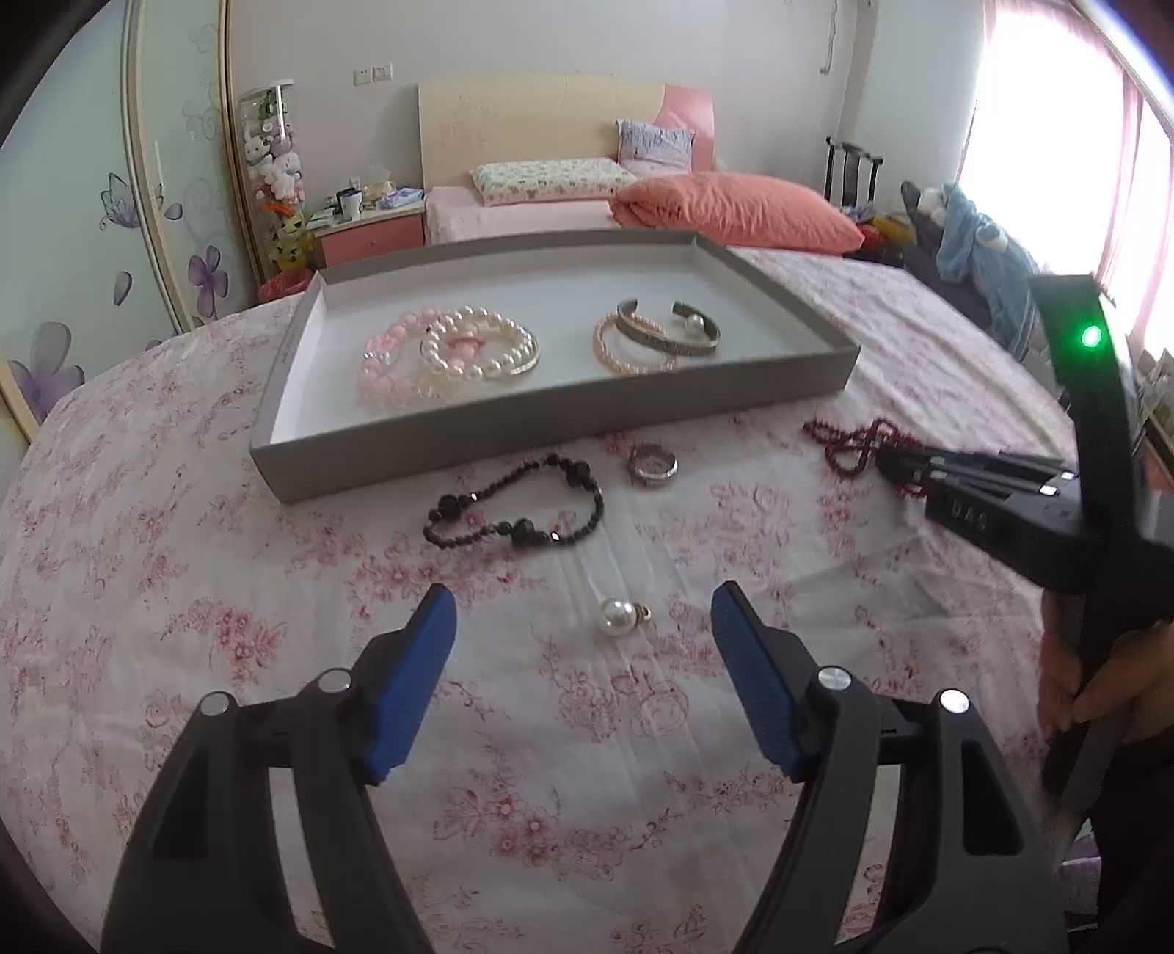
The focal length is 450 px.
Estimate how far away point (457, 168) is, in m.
1.61
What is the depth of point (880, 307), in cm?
37.7
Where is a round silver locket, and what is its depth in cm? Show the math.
Position in the image: (651, 464)
Opposite edges: (626, 464), (678, 464)
Size in the image = 678 − 626 = 52 px
Physical size ≈ 2.4 cm
Distance from the camera = focal length × physical size ÷ size in the image = 450 × 2.4 ÷ 52 = 20.8 cm
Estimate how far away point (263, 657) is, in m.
0.12
